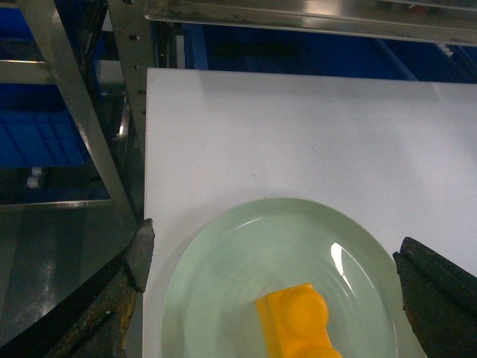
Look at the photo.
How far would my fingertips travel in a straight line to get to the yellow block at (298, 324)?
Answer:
about 8.3 centimeters
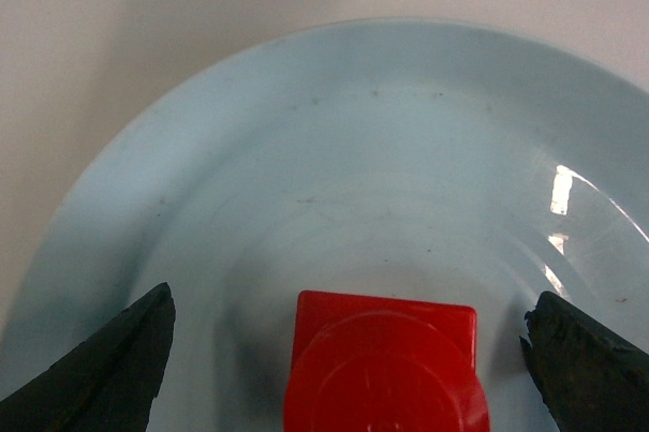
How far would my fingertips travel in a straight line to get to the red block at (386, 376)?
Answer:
about 3.3 centimeters
